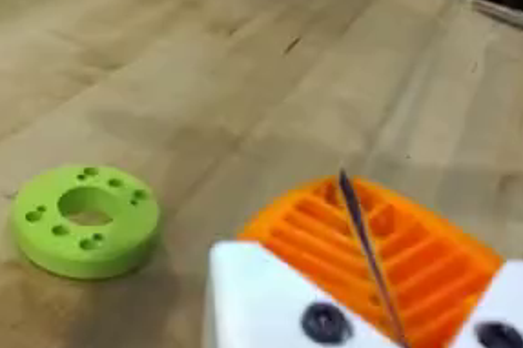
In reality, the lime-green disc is 3.4 in wide.
